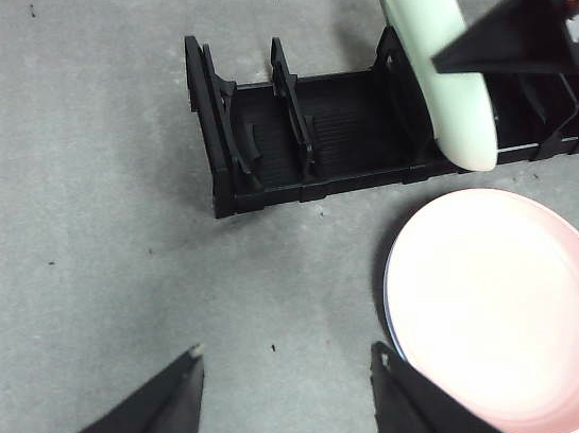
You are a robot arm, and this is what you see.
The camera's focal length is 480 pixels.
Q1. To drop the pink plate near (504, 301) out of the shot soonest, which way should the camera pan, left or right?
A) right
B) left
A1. B)

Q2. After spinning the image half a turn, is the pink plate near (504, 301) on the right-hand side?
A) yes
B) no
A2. B)

